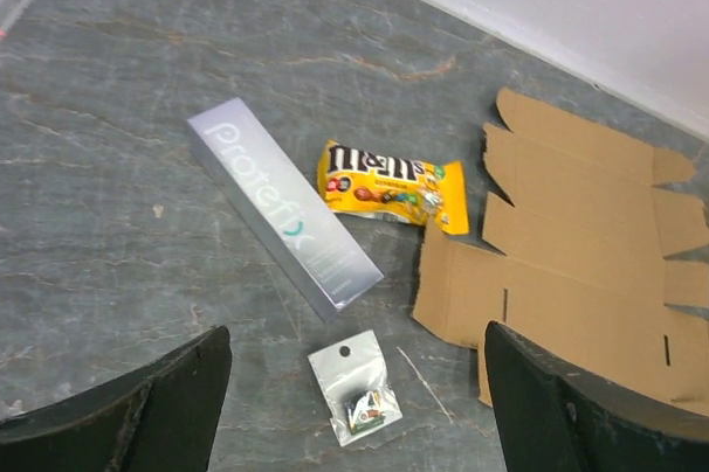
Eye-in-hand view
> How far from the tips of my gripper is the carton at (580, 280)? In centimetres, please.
34.2
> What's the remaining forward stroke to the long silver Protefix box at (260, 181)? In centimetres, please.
17.4
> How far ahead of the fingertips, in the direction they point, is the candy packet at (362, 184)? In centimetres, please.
19.7
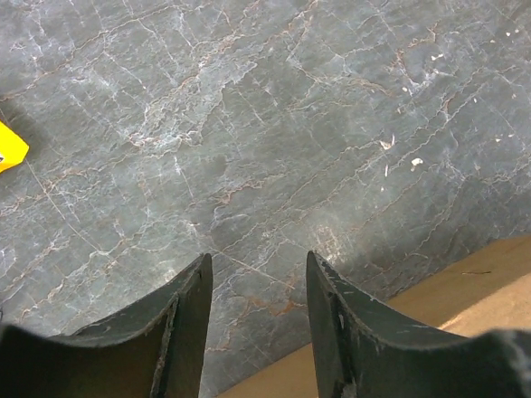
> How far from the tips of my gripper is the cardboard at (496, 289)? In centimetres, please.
11.1
